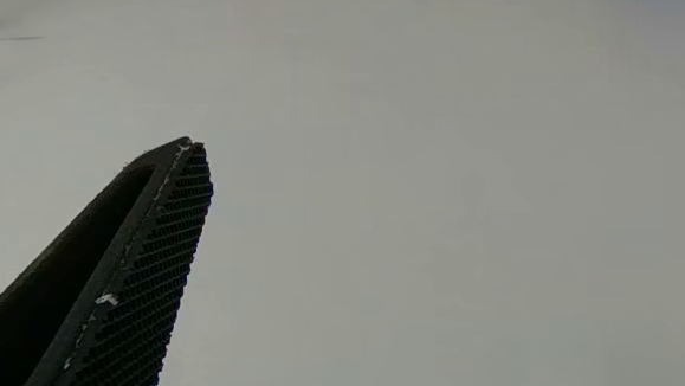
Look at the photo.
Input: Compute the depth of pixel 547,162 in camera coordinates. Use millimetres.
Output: 348 millimetres
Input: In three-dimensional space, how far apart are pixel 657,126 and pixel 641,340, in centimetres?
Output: 14 centimetres
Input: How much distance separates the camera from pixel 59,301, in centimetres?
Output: 10 centimetres
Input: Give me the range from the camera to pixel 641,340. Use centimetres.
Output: 26 centimetres
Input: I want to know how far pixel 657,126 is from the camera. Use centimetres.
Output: 36 centimetres
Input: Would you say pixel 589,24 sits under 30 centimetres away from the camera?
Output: No
